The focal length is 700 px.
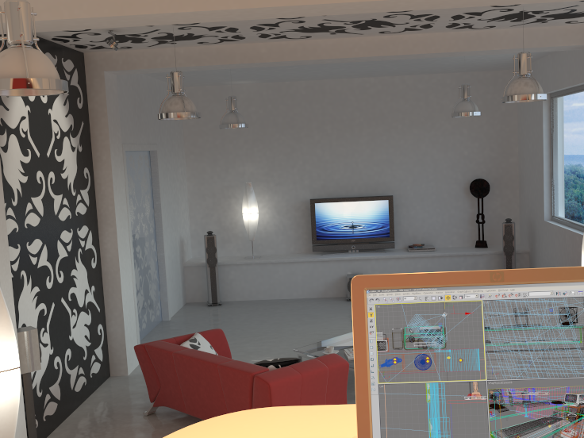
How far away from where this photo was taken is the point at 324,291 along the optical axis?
1129 cm

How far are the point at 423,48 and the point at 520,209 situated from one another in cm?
512

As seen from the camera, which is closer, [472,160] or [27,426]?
[27,426]

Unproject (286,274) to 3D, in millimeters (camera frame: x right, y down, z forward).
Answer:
(-81, 900, 11308)

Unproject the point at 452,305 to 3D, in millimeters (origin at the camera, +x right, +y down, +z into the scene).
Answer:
(253, 136, 1099)

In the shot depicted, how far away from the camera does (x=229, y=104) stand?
917cm

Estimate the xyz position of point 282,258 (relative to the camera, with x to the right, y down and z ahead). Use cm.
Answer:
(-15, 64, 1140)

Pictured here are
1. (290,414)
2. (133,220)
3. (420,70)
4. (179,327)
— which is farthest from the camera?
(420,70)

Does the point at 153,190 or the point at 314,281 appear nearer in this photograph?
the point at 153,190

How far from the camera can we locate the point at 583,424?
1069mm

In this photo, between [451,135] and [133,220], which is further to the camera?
[451,135]

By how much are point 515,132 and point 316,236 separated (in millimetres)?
3651

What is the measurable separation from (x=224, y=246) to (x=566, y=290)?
11.0 meters

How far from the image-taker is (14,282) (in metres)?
5.74

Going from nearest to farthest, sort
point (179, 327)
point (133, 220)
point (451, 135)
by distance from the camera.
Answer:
point (133, 220) → point (179, 327) → point (451, 135)

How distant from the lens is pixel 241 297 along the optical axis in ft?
37.4

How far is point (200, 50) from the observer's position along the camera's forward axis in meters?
7.38

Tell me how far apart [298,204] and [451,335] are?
421 inches

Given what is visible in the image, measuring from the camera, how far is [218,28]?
639 centimetres

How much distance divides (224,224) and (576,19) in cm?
679

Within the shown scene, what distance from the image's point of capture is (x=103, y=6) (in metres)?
4.62

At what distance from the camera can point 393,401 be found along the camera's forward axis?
110 cm

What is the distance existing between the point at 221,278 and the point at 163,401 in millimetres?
5136
